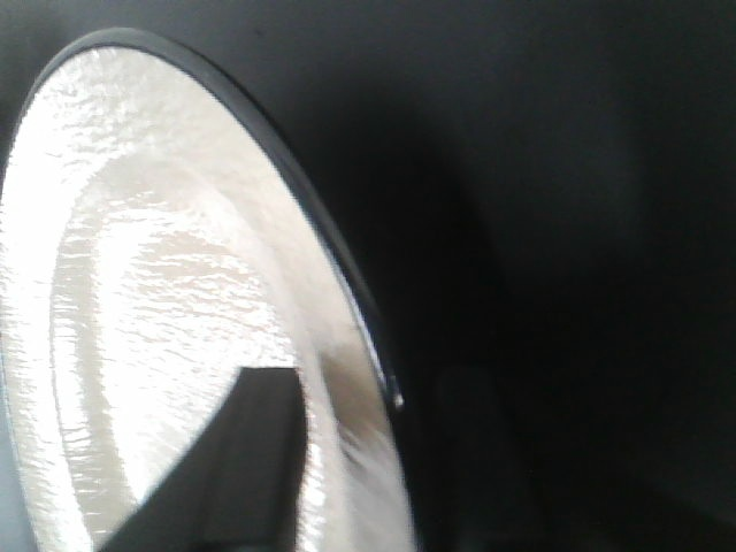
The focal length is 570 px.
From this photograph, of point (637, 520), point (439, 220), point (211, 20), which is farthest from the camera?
point (211, 20)

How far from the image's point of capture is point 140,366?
8.28 inches

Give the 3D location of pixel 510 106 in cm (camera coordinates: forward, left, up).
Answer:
(11.9, -3.0, 3.2)

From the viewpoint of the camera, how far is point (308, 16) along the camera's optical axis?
0.15 m

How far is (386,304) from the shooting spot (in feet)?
0.48

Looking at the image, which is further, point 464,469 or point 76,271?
point 76,271

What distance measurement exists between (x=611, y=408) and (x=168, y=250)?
128 mm

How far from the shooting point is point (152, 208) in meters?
0.17

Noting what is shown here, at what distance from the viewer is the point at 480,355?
133 millimetres

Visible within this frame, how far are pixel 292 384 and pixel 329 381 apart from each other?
1.5cm

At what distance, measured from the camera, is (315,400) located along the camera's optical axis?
0.11 meters

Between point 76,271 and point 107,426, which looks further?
point 107,426

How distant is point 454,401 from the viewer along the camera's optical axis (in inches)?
3.51

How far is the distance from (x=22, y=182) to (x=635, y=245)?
0.20m

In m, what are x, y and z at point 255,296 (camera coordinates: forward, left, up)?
(0.150, 0.029, -0.010)

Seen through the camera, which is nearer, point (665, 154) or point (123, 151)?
point (665, 154)

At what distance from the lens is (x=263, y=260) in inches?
5.06

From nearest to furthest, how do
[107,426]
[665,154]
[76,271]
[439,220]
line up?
[665,154] → [439,220] → [76,271] → [107,426]

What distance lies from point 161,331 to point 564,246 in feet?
0.45

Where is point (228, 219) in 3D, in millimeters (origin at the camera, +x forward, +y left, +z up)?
(136, 33, 10)

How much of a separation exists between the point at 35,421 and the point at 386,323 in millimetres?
186

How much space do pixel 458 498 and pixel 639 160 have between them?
6.9 cm

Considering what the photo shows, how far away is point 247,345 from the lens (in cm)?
15.8
